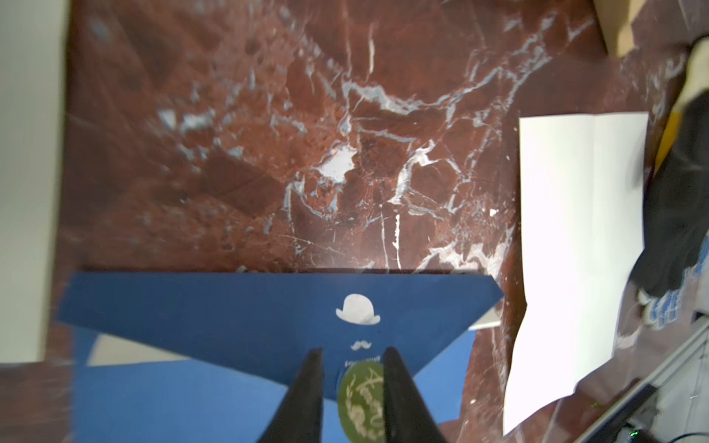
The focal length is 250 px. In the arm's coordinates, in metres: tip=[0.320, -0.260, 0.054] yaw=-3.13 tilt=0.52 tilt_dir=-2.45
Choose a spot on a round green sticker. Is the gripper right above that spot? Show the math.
Round green sticker: at (360, 394)
Where the gripper would land: (337, 336)
Error right in the image ≈ 0.001 m
Error up in the image ≈ -0.009 m
Image right, in the arm's axes = (cos(yaw), sin(yaw)) = (cos(-3.13), sin(-3.13)) = (-1.000, -0.012)
Image up, in the arm's axes = (-sin(yaw), cos(yaw)) = (0.012, -1.000)
Move = error right × image right + error up × image up = 0.001 × (-1.000, -0.012) + (-0.009) × (0.012, -1.000) = (-0.001, 0.009) m
Goal = tip + move = (0.320, -0.260) + (-0.001, 0.009) = (0.319, -0.251) m
Length of the move = √((-0.001)² + 0.009²) = 0.009 m
Lined up (within 0.02 m)? 0.009 < 0.02, so yes
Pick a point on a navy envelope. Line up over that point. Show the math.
Navy envelope: at (271, 303)
Where the gripper would land: (337, 336)
Error right in the image ≈ -0.025 m
Error up in the image ≈ 0.014 m
Image right, in the arm's axes = (cos(yaw), sin(yaw)) = (cos(-3.13), sin(-3.13)) = (-1.000, -0.012)
Image up, in the arm's axes = (-sin(yaw), cos(yaw)) = (0.012, -1.000)
Move = error right × image right + error up × image up = -0.025 × (-1.000, -0.012) + 0.014 × (0.012, -1.000) = (0.025, -0.014) m
Goal = tip + move = (0.320, -0.260) + (0.025, -0.014) = (0.345, -0.274) m
Length of the move = √(0.025² + (-0.014)²) = 0.029 m
Lined up to begin with (within 0.02 m)? 0.029 ≥ 0.02, so no
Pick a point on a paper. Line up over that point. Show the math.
Paper: at (579, 153)
Where the gripper would land: (337, 336)
Error right in the image ≈ 0.217 m
Error up in the image ≈ 0.084 m
Image right, in the arm's axes = (cos(yaw), sin(yaw)) = (cos(-3.13), sin(-3.13)) = (-1.000, -0.012)
Image up, in the arm's axes = (-sin(yaw), cos(yaw)) = (0.012, -1.000)
Move = error right × image right + error up × image up = 0.217 × (-1.000, -0.012) + 0.084 × (0.012, -1.000) = (-0.216, -0.087) m
Goal = tip + move = (0.320, -0.260) + (-0.216, -0.087) = (0.104, -0.347) m
Length of the move = √((-0.216)² + (-0.087)²) = 0.233 m
Lined up to begin with (within 0.02 m)? 0.233 ≥ 0.02, so no
